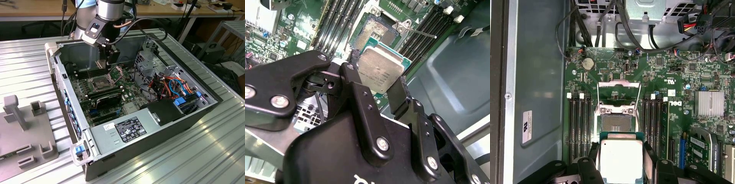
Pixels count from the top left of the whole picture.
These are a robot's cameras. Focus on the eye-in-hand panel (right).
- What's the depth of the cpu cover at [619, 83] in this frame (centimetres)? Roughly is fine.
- The cpu cover at [619, 83] sits about 21 cm away.
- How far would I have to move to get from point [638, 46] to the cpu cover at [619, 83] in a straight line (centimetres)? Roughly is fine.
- Roughly 7 cm in a straight line.
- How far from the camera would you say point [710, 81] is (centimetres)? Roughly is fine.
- 26 cm from the camera.
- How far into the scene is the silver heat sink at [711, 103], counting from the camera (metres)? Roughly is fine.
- It's 0.25 m away.
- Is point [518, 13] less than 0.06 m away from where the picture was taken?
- No
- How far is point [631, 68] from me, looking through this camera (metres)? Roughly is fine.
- About 0.26 m.
